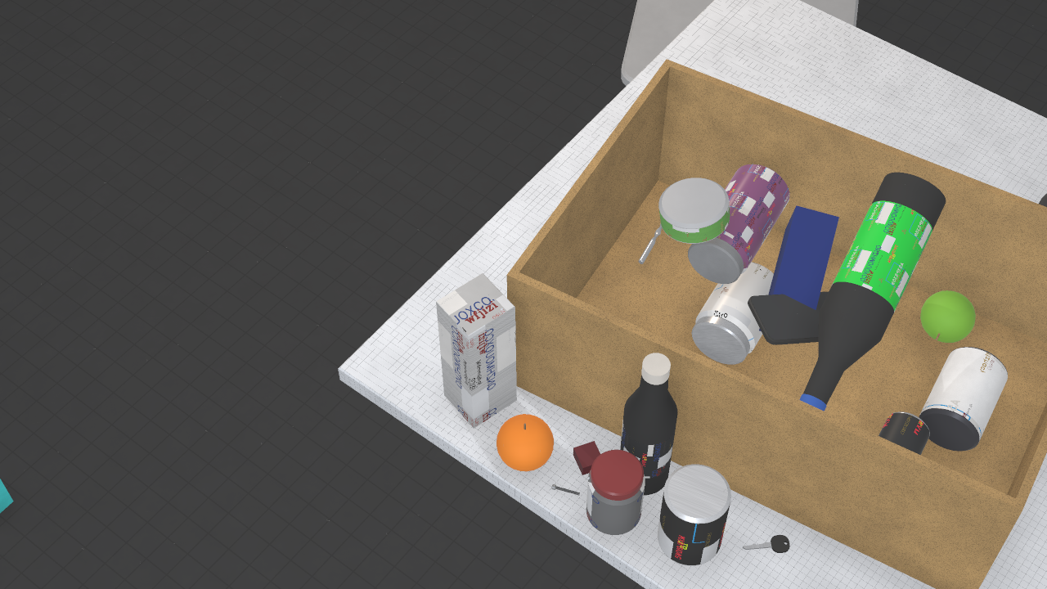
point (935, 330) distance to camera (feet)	5.9
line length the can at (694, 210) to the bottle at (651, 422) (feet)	1.0
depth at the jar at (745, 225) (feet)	5.8
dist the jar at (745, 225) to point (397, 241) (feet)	4.9
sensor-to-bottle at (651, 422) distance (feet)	5.2
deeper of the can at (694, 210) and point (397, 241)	point (397, 241)
